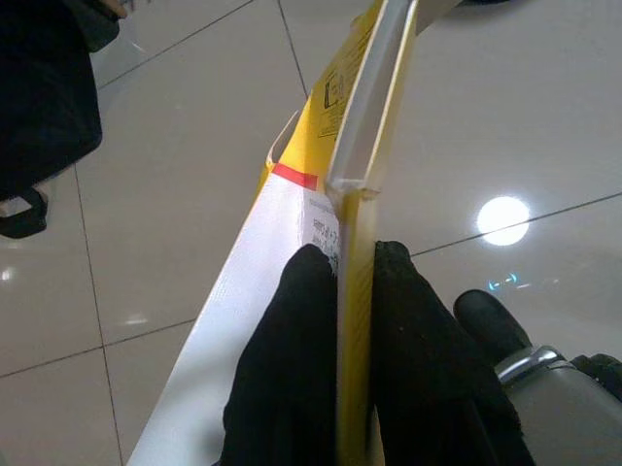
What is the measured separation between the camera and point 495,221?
0.57 m

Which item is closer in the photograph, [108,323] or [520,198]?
[520,198]

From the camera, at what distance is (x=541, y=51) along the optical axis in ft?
1.91

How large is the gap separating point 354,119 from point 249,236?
0.07 m

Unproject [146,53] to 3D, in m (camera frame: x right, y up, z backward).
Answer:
(-0.362, 0.384, -0.838)

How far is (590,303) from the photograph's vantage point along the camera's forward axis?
526 millimetres

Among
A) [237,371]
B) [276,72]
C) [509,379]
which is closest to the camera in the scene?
[237,371]

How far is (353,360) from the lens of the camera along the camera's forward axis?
6.6 centimetres

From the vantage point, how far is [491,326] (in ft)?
1.73

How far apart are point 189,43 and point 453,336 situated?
0.89 m

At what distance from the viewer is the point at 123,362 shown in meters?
0.76

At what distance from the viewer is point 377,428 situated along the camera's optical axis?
68 mm

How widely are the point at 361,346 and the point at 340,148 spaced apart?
3.6 centimetres

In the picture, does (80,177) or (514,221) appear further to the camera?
(80,177)

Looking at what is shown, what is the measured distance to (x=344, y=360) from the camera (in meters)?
0.07

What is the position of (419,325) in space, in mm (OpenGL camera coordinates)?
(17, -15, -62)

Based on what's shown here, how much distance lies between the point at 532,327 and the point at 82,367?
2.742ft

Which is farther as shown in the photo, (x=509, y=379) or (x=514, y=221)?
(x=514, y=221)

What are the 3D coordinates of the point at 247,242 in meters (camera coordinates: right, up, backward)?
(-0.023, -0.004, -0.135)

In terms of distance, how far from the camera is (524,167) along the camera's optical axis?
22.44 inches

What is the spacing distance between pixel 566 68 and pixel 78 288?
38.52 inches

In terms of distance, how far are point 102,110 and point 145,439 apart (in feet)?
3.02

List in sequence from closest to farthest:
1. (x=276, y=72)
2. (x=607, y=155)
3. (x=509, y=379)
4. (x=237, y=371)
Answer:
(x=237, y=371) < (x=509, y=379) < (x=607, y=155) < (x=276, y=72)
